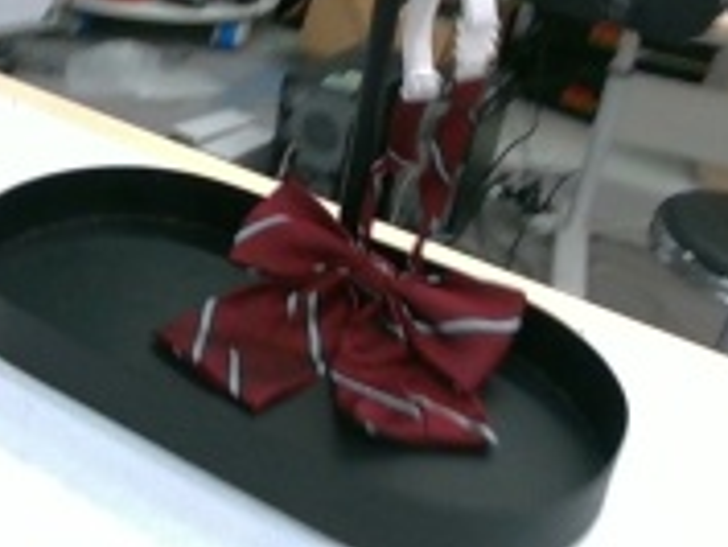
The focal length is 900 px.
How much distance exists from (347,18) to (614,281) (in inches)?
45.52

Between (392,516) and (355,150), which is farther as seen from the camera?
(355,150)

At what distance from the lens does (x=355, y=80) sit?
1.737 meters

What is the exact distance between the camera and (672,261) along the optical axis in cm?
119.1

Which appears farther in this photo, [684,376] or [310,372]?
[684,376]

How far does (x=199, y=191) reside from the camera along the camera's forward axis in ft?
1.531

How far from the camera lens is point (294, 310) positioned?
41.0cm

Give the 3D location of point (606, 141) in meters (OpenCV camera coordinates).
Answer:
(0.507, -0.279, 1.898)

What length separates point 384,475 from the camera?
34.2 cm

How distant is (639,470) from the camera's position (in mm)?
375

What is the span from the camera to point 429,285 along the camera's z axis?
400 mm

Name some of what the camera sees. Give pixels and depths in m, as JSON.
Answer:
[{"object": "bow", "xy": [339, 318], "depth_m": 0.410}]

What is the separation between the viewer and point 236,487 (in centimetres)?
32.2

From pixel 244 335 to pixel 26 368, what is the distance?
0.094 m

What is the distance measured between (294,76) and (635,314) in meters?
0.852

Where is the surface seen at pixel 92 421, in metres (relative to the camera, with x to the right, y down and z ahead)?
(-0.102, 0.055, 0.336)

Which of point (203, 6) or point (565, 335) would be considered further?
point (203, 6)

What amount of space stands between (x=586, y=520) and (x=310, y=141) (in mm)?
1482
